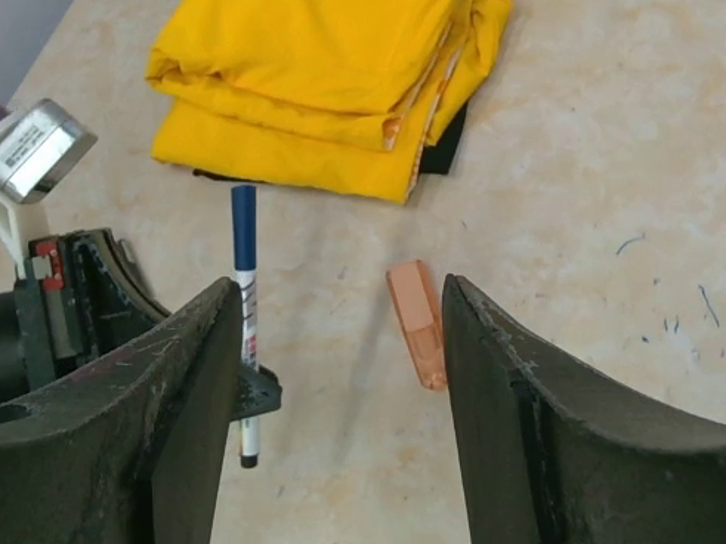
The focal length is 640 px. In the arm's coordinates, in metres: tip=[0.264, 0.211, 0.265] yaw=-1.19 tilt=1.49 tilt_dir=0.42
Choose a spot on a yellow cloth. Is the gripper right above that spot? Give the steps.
Yellow cloth: at (326, 49)
Going straight down, the gripper lands at: (529, 488)
Gap right in the picture ≈ -0.101 m
Gap up in the picture ≈ 0.321 m
Picture right, in the arm's axes = (cos(yaw), sin(yaw)) = (cos(-1.19), sin(-1.19)) = (0.372, -0.928)
Picture up, in the arm's axes = (-sin(yaw), cos(yaw)) = (0.928, 0.372)
Move = gap right × picture right + gap up × picture up = -0.101 × (0.372, -0.928) + 0.321 × (0.928, 0.372) = (0.260, 0.213) m
Target = tip + move = (0.264, 0.211) + (0.260, 0.213) = (0.524, 0.424) m
Length of the move = √(0.260² + 0.213²) = 0.336 m
Lined up (within 0.02 m)? 0.336 ≥ 0.02, so no
